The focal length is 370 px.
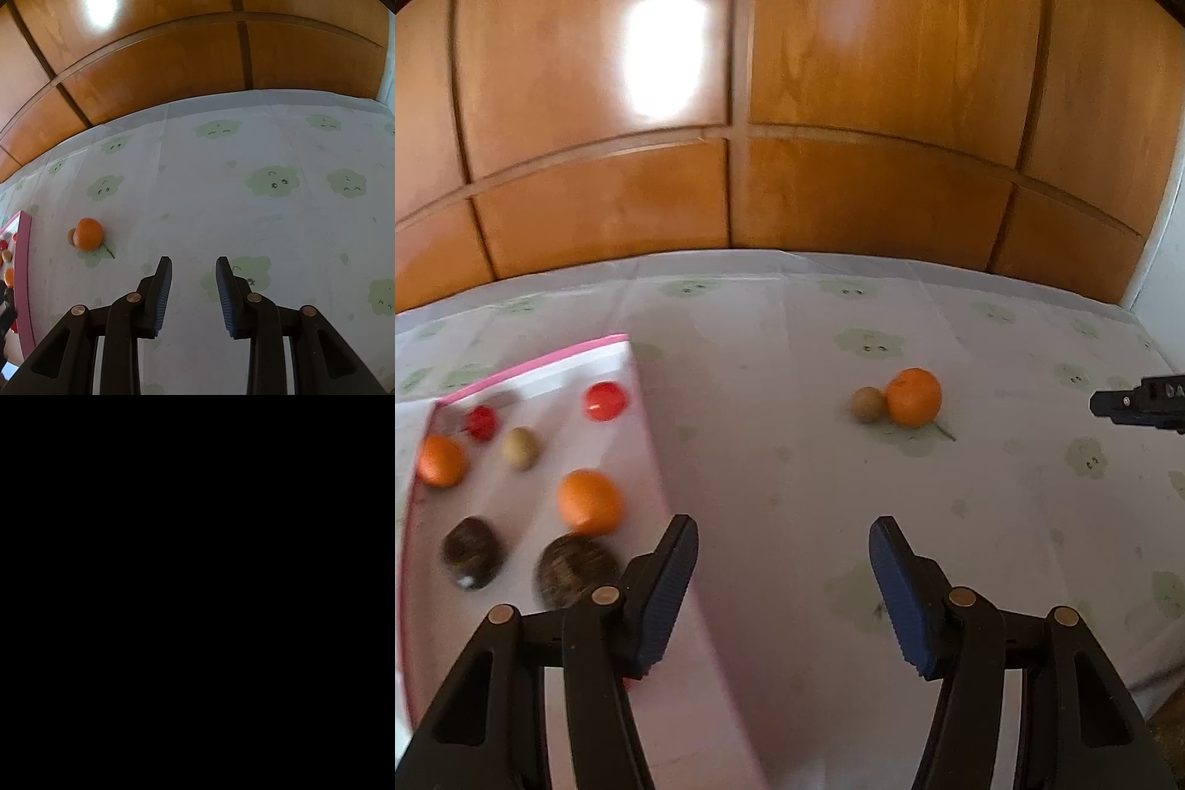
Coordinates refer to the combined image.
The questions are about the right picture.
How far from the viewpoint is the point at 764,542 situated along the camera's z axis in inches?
7.35

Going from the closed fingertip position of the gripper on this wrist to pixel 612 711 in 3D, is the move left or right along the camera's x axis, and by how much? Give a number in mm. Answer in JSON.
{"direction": "left", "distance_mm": 25}

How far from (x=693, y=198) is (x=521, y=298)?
0.24 m

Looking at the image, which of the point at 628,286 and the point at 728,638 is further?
the point at 628,286

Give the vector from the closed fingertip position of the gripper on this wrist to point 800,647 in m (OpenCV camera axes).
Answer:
(0.008, 0.074, 0.020)

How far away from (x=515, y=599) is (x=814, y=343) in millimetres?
285

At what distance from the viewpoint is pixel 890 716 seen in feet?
0.40

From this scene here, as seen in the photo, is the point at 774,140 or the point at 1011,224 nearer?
the point at 774,140

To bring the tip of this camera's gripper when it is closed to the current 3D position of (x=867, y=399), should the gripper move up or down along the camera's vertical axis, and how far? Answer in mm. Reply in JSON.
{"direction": "up", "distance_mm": 42}

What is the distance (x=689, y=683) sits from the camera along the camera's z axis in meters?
0.13

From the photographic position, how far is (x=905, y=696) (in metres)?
0.13

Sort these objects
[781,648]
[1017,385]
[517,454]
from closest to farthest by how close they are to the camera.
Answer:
[781,648], [517,454], [1017,385]

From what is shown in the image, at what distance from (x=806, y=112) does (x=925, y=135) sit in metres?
0.15

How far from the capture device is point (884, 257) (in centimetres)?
47.9

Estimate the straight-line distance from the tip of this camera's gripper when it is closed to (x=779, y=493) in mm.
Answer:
84

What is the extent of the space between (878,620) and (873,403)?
139 mm

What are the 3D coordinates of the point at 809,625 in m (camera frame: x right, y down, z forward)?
(0.010, 0.111, 0.156)

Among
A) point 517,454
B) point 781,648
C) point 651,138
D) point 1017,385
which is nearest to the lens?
point 781,648

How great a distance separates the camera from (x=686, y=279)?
14.76 inches

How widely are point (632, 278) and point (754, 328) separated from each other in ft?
0.57

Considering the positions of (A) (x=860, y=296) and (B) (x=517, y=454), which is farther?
(A) (x=860, y=296)

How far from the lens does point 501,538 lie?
16.2 cm

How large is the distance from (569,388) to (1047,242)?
0.65 m

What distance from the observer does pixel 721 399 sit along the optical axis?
258 millimetres

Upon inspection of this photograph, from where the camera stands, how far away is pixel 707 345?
30.0 centimetres

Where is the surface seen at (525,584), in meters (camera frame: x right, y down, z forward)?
(-0.146, 0.101, 0.146)

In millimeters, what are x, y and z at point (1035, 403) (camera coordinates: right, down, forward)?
(223, 3, 287)
